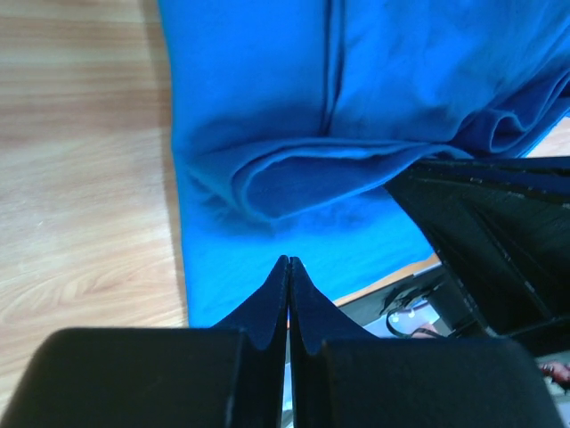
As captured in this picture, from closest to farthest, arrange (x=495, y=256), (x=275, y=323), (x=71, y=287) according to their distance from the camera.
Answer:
(x=275, y=323) < (x=495, y=256) < (x=71, y=287)

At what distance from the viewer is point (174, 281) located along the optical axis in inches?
7.33

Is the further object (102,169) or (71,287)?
(71,287)

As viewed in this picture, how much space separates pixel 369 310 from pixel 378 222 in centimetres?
27.2

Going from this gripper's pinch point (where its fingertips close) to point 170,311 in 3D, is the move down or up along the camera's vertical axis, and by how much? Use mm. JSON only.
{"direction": "down", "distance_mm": 37}

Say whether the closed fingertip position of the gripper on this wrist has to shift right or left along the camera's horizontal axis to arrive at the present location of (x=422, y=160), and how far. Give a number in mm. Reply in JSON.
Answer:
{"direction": "right", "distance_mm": 57}

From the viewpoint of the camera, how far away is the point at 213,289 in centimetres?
18.6

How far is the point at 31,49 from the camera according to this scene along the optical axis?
3.18 inches

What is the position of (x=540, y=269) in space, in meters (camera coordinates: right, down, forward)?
(0.087, 0.018, 0.119)

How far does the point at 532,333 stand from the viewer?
0.12m

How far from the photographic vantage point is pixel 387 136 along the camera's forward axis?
5.80 inches

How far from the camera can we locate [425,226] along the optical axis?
0.15 m

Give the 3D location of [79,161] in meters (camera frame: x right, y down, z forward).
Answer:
(-0.066, -0.017, 0.108)

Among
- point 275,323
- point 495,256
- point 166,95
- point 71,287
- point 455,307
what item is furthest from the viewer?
point 455,307

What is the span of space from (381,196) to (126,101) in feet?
0.43

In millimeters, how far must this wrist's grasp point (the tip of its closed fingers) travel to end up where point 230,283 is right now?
54

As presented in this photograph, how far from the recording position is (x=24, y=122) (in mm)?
92

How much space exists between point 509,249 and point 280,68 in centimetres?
10.1

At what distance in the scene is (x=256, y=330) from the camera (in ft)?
0.24

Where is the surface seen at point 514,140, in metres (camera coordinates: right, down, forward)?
(0.110, -0.038, 0.170)

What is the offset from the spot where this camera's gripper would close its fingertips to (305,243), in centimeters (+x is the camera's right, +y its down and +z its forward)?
(0.9, -0.5, 4.3)

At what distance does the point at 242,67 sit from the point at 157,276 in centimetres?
11.9

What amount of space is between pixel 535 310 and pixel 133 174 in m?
0.15

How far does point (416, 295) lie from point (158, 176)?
0.43m

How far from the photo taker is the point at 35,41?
0.08 m

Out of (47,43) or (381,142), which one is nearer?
(47,43)

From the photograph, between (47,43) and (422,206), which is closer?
(47,43)
